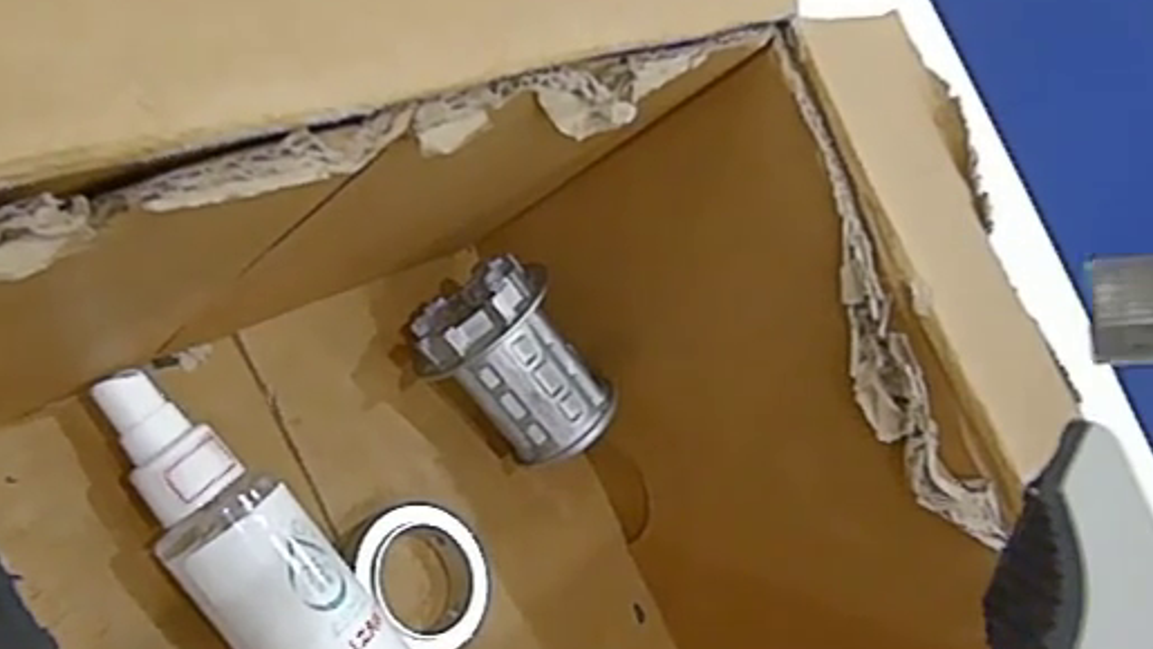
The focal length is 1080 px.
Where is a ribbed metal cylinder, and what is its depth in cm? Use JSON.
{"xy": [518, 379], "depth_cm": 36.4}
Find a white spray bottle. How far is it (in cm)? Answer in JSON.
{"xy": [274, 585], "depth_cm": 29.0}
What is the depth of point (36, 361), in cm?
23.4
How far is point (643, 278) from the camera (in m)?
0.374
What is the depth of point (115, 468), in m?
0.309
